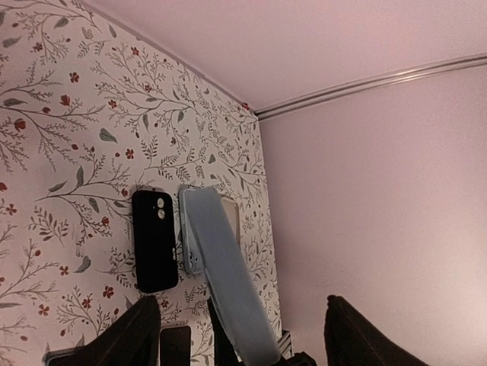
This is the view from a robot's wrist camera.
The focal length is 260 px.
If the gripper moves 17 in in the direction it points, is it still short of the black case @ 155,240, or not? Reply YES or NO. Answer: NO
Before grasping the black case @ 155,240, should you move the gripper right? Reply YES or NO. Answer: NO
